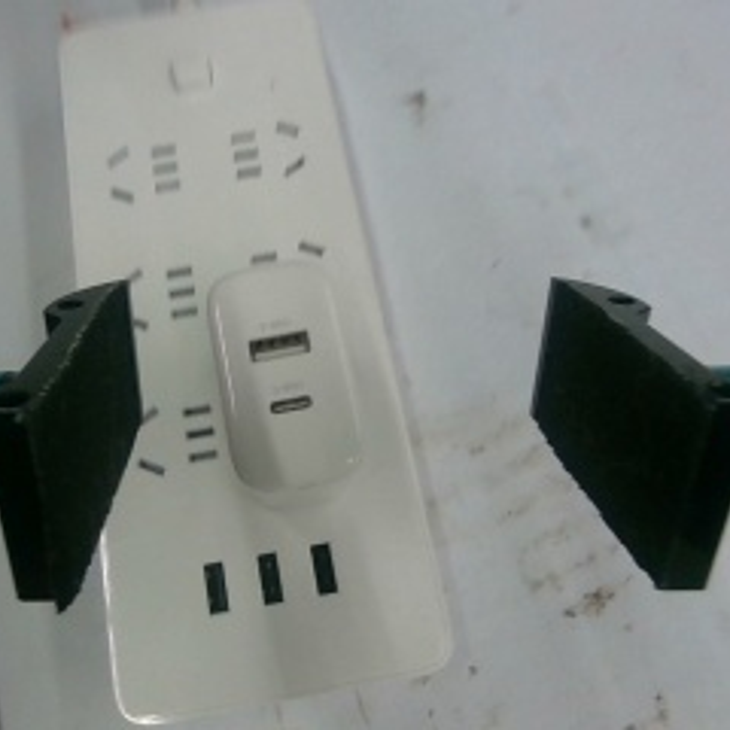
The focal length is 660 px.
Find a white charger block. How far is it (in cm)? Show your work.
Location: (287, 375)
Edges: (260, 263), (304, 483)
Size in the image = √((304 − 260)² + (483 − 263)²) = 224 px
Actual size ≈ 6.5 cm
Distance = focal length × actual size ÷ size in the image = 660 × 6.5 ÷ 224 = 19.2 cm
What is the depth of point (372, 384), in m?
0.18
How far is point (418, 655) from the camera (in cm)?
15.8
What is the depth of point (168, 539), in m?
0.17
